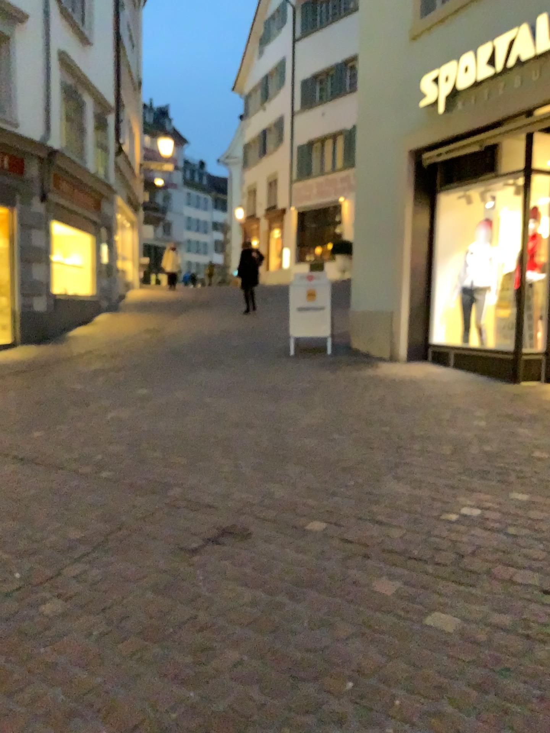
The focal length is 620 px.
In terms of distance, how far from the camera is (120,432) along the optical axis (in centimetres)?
470

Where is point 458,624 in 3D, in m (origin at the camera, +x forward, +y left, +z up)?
(2.05, -0.61, -0.88)

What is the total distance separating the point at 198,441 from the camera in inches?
172

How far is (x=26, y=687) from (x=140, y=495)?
1.53 m

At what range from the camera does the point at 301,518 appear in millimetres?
2967

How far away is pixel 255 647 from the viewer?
2.00 m

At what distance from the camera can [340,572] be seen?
2426 millimetres

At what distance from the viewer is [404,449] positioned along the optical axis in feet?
12.9

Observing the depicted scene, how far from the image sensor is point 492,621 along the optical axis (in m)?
2.05

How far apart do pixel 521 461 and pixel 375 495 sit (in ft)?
3.34

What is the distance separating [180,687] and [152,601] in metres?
0.52

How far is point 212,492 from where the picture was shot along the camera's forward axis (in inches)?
133

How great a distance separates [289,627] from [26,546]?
1.46m

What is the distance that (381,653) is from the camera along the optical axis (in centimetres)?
193

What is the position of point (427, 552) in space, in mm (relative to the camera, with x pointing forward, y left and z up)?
(2551, -631, -801)

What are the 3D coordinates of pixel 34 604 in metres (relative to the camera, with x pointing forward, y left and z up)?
(2.39, 0.93, -0.95)

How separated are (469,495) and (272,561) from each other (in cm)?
116
